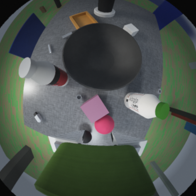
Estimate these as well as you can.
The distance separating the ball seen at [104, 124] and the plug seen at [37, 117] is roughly 0.231 m.
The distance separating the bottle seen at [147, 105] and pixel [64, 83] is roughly 0.206 m.
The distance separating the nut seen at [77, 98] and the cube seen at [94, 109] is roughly 0.068 m.
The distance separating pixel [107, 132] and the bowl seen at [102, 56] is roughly 0.215 m.
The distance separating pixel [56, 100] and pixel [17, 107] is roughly 1.605 m.
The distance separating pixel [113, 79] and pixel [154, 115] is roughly 0.136 m.
